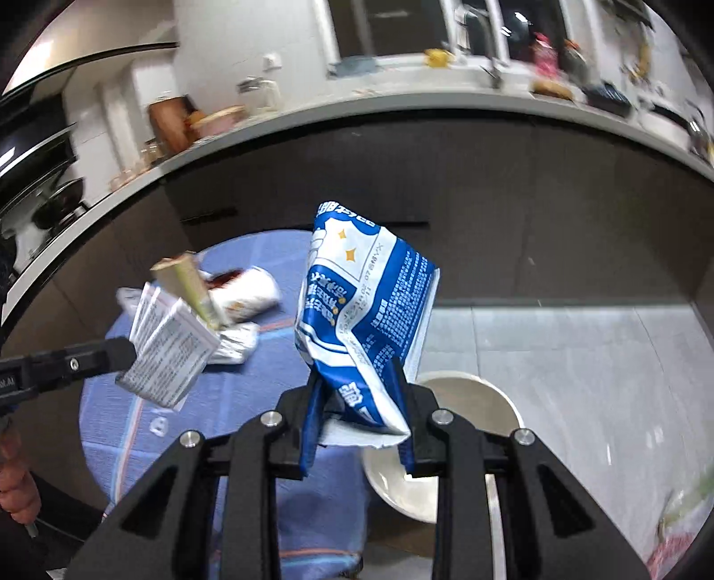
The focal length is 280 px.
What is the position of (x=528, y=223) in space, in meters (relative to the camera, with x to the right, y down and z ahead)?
(0.556, -0.238, 0.745)

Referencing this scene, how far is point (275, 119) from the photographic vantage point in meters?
0.676

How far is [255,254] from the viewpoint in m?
0.487

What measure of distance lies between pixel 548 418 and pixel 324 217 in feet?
2.904

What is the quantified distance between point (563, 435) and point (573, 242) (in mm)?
648

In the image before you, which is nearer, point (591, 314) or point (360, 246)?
point (360, 246)

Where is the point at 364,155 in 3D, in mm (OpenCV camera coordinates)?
(22, -412, 725)

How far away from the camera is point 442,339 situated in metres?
0.957

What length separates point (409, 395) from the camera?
0.089 metres

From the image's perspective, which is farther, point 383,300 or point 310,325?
point 383,300

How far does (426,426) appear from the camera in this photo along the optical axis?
75mm

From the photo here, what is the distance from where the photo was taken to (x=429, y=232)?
0.857 metres

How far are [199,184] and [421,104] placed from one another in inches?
33.06

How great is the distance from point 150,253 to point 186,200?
262 mm

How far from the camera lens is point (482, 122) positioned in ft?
1.913

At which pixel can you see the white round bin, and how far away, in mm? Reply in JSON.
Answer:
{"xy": [469, 402], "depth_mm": 371}

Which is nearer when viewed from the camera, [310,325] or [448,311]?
[310,325]

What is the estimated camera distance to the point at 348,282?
0.383 ft
